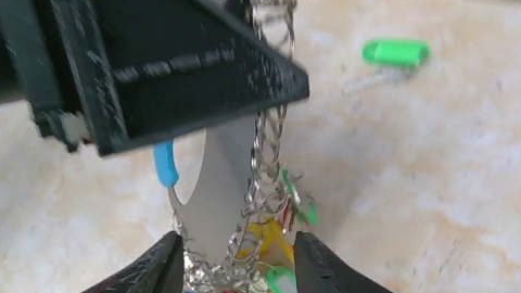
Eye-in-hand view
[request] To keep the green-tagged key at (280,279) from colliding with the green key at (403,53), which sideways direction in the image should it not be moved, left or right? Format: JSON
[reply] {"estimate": "right"}
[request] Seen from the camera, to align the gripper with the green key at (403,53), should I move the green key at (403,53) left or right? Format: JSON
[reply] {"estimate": "left"}
